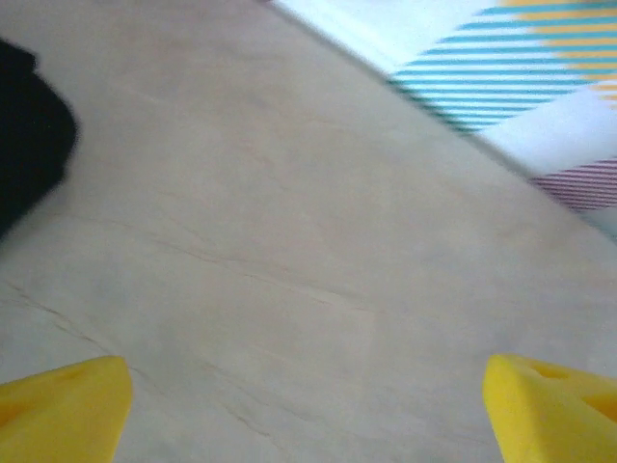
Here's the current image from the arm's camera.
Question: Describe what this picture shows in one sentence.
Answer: Two yellow gripper fingers are over a pale, marble-like surface, with a black object at the left edge and a white item with coloured striped shapes at the upper right.

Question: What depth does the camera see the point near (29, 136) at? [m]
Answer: 0.123 m

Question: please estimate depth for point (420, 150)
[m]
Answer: 0.253 m

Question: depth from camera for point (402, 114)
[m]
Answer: 0.249 m

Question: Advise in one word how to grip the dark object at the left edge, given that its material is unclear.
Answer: Gently

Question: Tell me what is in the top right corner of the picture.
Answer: A white item with coloured striped shapes

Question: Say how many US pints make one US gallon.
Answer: Eight pints

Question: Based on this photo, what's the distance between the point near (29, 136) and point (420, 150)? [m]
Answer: 0.215 m

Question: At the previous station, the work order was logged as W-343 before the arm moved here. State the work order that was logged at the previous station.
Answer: W-343

